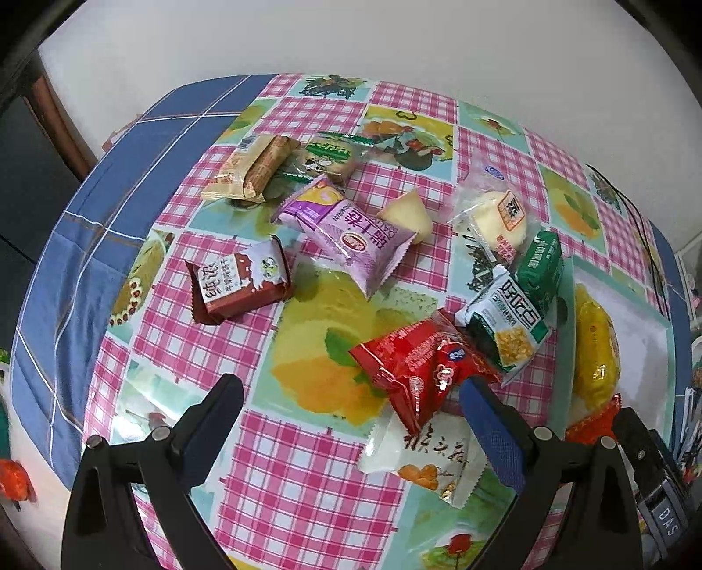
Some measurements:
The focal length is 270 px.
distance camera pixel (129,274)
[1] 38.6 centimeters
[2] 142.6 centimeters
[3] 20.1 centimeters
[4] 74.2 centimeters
[3]
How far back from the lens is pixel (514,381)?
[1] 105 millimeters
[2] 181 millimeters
[2]
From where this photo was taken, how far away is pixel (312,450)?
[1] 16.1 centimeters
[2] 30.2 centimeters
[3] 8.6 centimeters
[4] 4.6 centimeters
[1]
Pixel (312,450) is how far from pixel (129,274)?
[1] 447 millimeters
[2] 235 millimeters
[2]
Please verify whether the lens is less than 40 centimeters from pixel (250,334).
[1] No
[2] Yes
[2]
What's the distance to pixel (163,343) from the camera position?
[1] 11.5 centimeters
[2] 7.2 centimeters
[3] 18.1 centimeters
[3]
